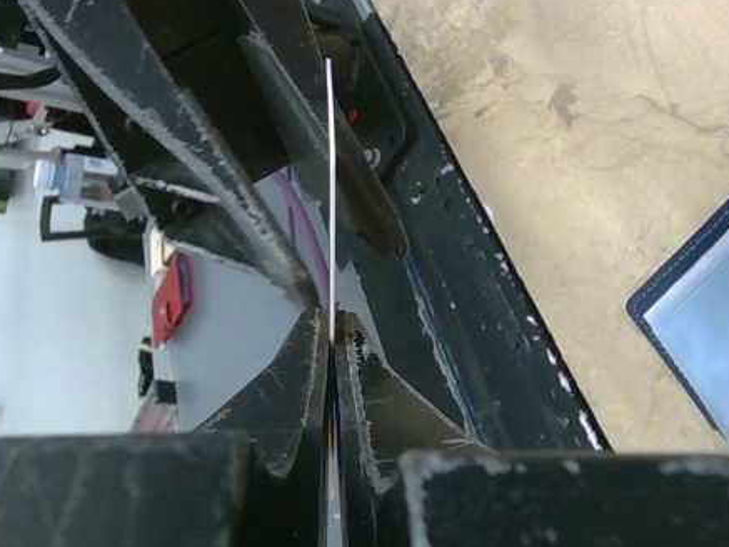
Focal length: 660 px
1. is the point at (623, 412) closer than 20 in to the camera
Yes
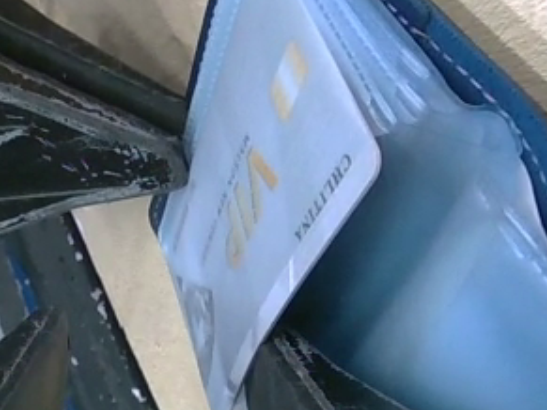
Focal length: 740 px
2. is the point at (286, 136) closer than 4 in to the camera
No
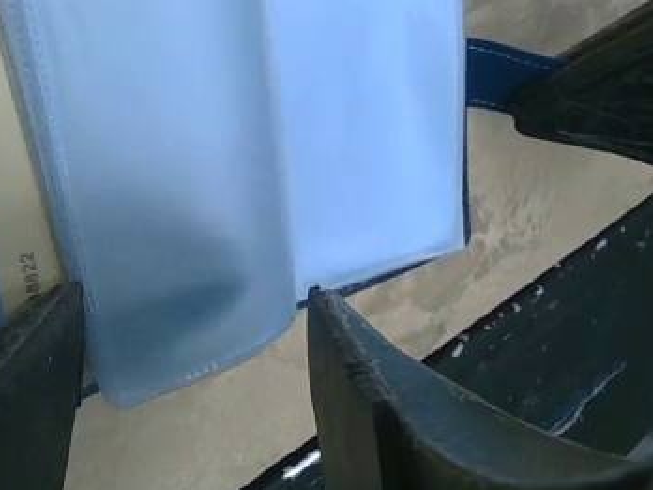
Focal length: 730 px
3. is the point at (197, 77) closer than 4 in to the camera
No
